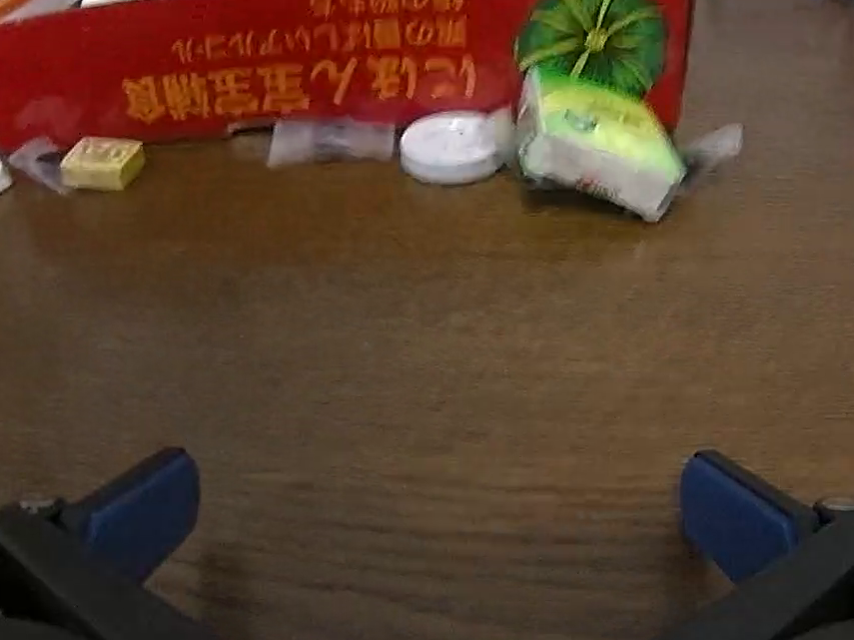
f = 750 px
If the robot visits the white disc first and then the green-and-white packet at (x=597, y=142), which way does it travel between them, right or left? Right.
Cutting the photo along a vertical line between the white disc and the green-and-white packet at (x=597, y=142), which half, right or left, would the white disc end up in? Left.
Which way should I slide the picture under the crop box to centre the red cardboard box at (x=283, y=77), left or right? Right.
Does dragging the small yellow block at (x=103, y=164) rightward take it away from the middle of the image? No.
